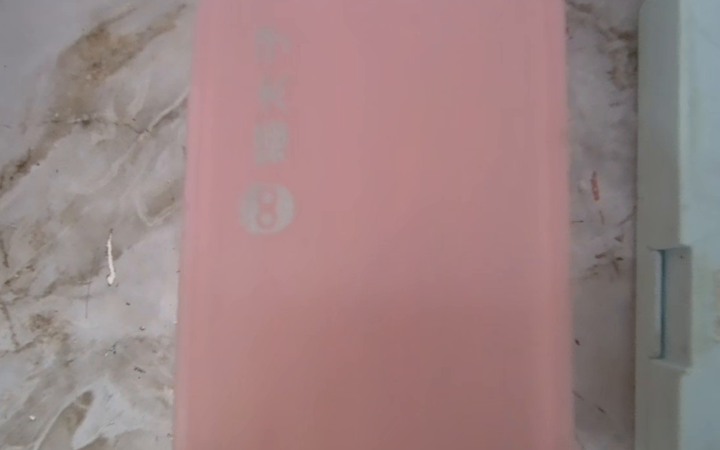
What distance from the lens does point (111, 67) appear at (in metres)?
0.178

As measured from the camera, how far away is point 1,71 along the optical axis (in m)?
0.185

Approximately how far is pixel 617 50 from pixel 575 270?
0.072 meters

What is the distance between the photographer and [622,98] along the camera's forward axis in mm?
151

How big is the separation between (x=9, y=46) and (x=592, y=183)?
0.229 meters

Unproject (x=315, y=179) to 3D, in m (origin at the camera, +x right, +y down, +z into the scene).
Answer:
(-0.008, -0.007, 0.079)

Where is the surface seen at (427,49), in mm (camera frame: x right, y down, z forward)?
(13, -30, 83)

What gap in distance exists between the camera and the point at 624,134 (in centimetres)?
14.9

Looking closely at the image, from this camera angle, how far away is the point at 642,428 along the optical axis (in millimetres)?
133

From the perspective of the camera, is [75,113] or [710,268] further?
[75,113]

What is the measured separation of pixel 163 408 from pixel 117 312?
0.038m

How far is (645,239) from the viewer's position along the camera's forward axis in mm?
139

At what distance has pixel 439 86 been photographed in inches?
3.21

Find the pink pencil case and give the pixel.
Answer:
(376, 182)

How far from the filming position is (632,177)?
0.147 metres

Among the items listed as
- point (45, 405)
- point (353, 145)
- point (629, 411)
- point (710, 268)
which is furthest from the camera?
point (45, 405)

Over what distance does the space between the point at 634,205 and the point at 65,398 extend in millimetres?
216

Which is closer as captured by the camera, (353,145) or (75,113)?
(353,145)
